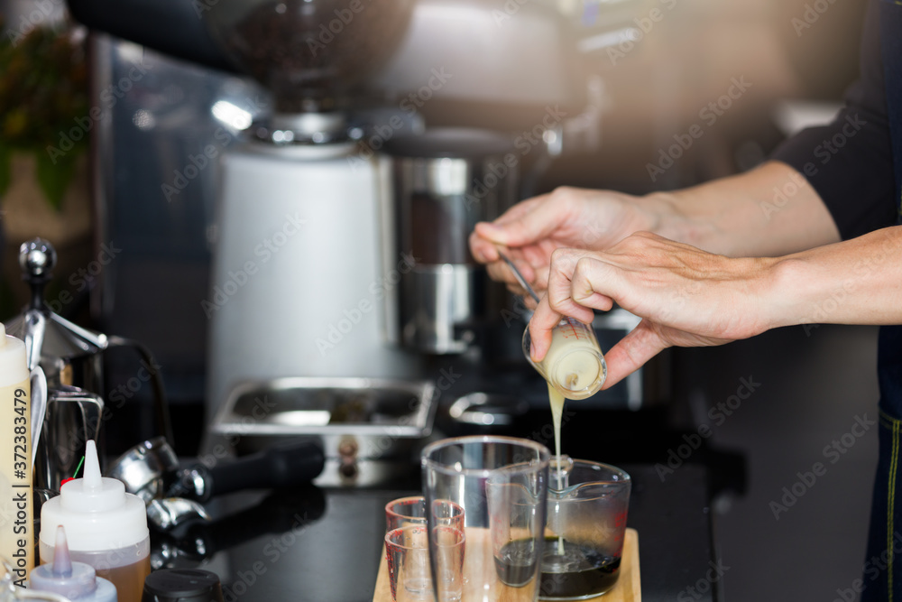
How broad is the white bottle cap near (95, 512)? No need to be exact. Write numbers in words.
fifty-seven millimetres
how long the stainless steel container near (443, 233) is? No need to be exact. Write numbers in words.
one hundred ninety-three millimetres
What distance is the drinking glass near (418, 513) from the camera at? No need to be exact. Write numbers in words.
eight hundred seventy-seven millimetres
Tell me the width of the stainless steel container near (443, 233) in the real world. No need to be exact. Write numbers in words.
ninety-six millimetres
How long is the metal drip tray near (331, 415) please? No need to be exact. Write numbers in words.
one hundred seventy-seven millimetres
